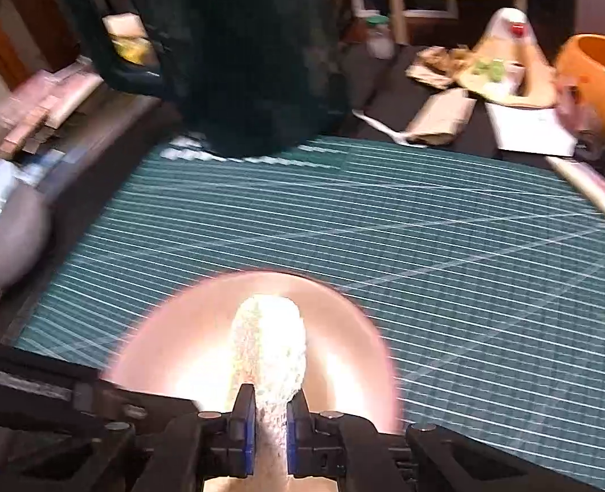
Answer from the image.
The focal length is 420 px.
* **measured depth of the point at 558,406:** 16.9 cm
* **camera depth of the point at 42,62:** 243.2 cm
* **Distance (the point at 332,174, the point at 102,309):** 18.9 cm
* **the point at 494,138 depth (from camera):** 30.4 cm
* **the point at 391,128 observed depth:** 33.5 cm
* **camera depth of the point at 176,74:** 30.7 cm
